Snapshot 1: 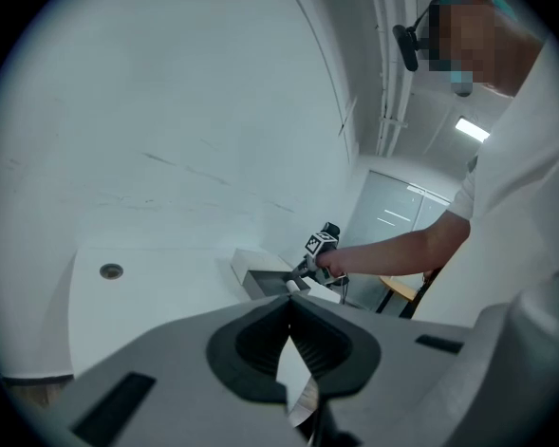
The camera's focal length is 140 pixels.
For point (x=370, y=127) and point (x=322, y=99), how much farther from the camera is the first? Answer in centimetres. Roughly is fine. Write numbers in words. one hundred twenty-five centimetres
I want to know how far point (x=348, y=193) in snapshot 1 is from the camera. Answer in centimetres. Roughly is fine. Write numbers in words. two hundred forty-five centimetres
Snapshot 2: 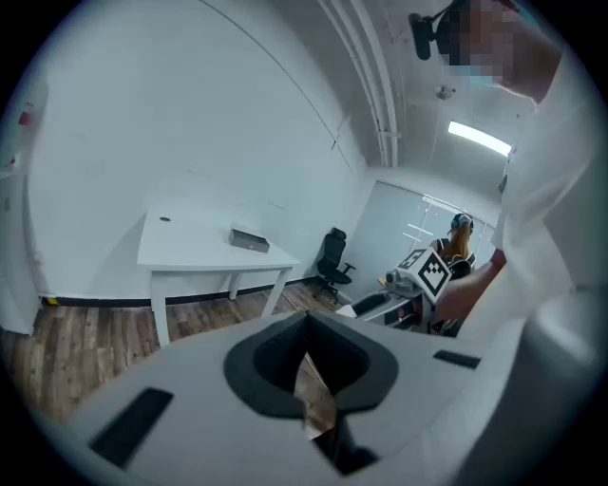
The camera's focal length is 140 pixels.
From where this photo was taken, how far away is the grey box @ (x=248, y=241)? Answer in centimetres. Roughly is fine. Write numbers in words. seventy-five centimetres
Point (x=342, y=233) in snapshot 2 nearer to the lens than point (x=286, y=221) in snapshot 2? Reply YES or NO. NO
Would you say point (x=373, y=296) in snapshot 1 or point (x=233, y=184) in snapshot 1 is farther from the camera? point (x=373, y=296) in snapshot 1
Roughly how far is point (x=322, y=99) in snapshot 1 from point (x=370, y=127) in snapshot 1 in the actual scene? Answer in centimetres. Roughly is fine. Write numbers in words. two hundred five centimetres
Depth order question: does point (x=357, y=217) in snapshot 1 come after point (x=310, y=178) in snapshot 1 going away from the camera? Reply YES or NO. YES
